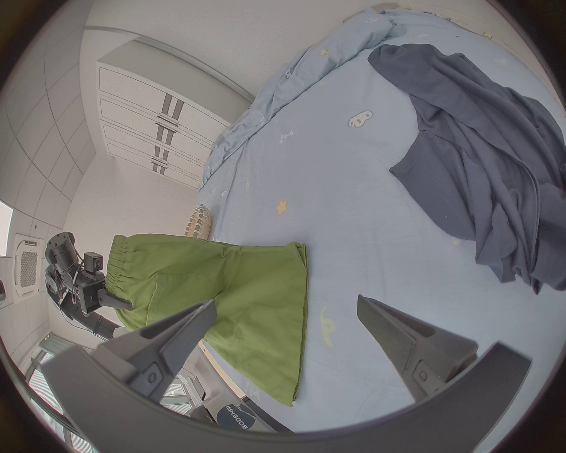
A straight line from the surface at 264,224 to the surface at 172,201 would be 2609 mm long.
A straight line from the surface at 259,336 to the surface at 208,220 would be 523 mm long.
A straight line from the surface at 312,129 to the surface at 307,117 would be 74 mm long.
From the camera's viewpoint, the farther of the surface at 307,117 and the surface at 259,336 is the surface at 307,117.
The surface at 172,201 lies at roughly 2198 mm from the camera.
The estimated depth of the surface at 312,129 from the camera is 331 mm.
